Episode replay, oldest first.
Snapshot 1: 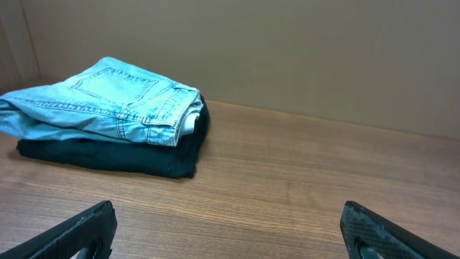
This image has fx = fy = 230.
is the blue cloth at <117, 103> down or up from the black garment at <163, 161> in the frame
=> up
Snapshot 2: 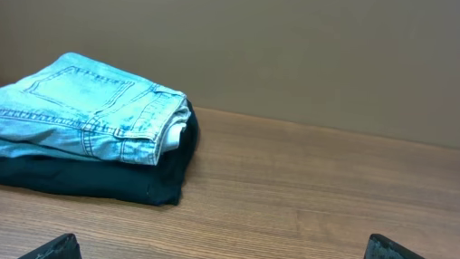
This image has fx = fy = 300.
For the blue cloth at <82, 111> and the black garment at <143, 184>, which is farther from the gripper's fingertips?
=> the blue cloth
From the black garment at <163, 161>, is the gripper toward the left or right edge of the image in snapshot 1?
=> right
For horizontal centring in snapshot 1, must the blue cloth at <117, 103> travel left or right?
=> right
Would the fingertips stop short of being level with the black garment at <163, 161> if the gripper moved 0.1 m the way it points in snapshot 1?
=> yes
